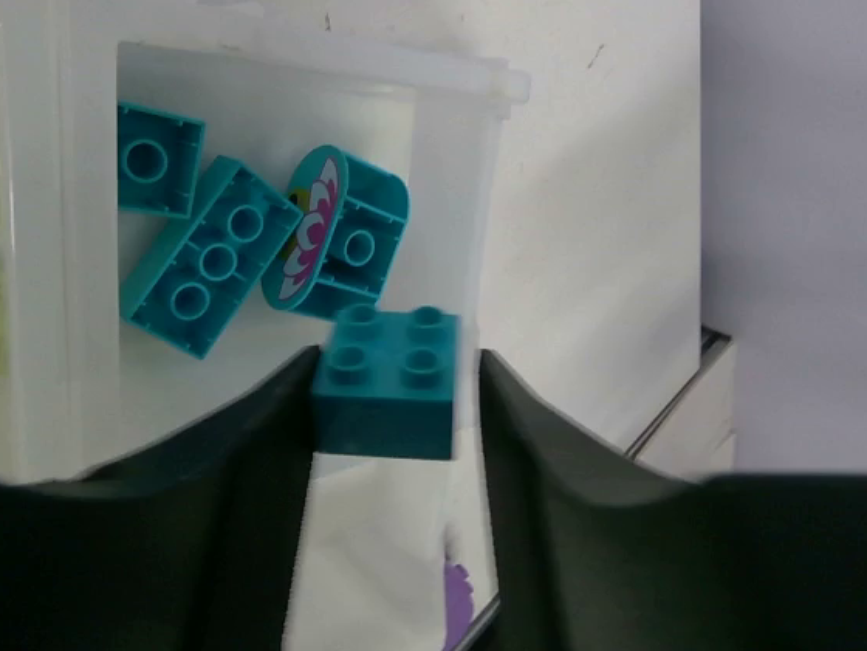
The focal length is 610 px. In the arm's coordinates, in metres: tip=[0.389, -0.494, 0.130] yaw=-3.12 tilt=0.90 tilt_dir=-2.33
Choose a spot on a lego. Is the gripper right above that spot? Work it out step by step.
Lego: pixel (205, 262)
Spot straight below the gripper: (247, 281)
Offset right in the image ≈ -0.012 m
Offset up in the image ≈ 0.007 m
Image right, in the arm's axes = (cos(yaw), sin(yaw)) = (cos(-3.12), sin(-3.12)) = (-1.000, -0.022)
Image up, in the arm's axes = (-sin(yaw), cos(yaw)) = (0.022, -1.000)
Move = offset right × image right + offset up × image up = -0.012 × (-1.000, -0.022) + 0.007 × (0.022, -1.000) = (0.012, -0.007) m
Goal = tip + move = (0.389, -0.494) + (0.012, -0.007) = (0.401, -0.501) m
Distance to move = √(0.012² + (-0.007)²) = 0.014 m
Lined up (within 0.02 m)? 0.014 < 0.02, so yes
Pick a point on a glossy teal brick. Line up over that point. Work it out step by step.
Glossy teal brick: pixel (161, 143)
Spot straight below the gripper: (247, 281)
Offset right in the image ≈ -0.022 m
Offset up in the image ≈ 0.047 m
Image right, in the arm's axes = (cos(yaw), sin(yaw)) = (cos(-3.12), sin(-3.12)) = (-1.000, -0.022)
Image up, in the arm's axes = (-sin(yaw), cos(yaw)) = (0.022, -1.000)
Move = offset right × image right + offset up × image up = -0.022 × (-1.000, -0.022) + 0.047 × (0.022, -1.000) = (0.023, -0.047) m
Goal = tip + move = (0.389, -0.494) + (0.023, -0.047) = (0.412, -0.541) m
Distance to move = √(0.023² + (-0.047)²) = 0.052 m
Lined up already (within 0.02 m)? 0.052 ≥ 0.02, so no
